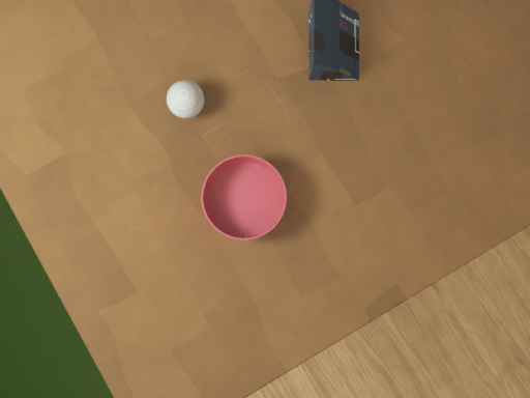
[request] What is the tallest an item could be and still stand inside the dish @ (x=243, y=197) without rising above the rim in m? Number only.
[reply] 0.029
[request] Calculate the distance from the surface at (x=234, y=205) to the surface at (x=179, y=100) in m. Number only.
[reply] 0.134
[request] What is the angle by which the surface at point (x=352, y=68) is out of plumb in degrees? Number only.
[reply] 41
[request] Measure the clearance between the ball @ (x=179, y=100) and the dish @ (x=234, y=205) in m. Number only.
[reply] 0.065
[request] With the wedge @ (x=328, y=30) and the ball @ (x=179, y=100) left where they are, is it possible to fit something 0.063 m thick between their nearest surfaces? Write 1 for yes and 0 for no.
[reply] 1
